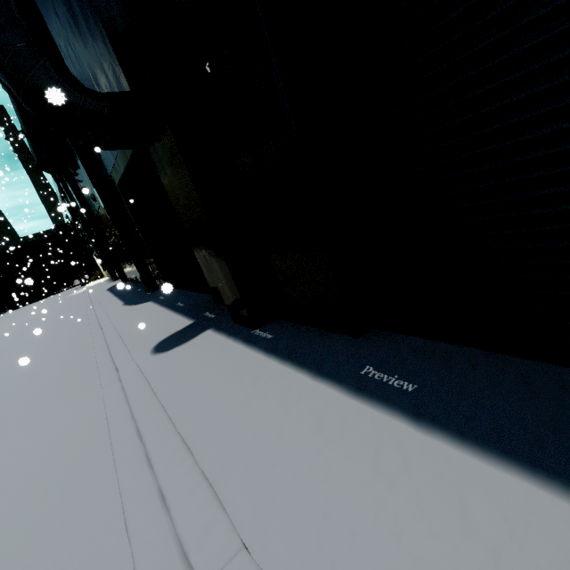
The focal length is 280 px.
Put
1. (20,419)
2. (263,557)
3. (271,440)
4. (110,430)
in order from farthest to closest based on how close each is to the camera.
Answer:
1. (20,419)
2. (110,430)
3. (271,440)
4. (263,557)

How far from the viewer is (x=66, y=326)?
1416cm

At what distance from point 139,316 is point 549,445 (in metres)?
10.2

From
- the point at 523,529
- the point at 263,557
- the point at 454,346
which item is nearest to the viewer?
the point at 523,529

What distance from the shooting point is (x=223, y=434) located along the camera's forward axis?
3.11 metres

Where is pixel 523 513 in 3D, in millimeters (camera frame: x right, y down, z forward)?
(1397, 1339, 1671)

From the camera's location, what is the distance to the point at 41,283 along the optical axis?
40438mm

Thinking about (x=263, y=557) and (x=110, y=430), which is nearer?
(x=263, y=557)

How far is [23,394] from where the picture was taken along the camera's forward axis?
7.20 meters

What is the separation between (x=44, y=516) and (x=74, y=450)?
1086 millimetres

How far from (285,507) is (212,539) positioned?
572 mm

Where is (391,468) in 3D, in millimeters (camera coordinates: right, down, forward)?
(802, 1385, 2146)

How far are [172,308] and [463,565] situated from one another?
8878 millimetres

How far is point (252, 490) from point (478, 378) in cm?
225

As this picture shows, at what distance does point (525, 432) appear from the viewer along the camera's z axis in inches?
81.7

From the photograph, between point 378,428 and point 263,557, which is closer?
point 263,557

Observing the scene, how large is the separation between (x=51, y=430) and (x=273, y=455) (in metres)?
4.75

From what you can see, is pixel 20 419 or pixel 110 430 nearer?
pixel 110 430

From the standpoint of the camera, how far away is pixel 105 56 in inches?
246

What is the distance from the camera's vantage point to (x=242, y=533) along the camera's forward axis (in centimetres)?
209

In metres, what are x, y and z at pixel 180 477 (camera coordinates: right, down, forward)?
(-1.00, 1.83, 2.71)

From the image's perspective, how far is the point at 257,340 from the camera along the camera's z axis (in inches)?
194

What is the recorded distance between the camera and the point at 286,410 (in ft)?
10.2
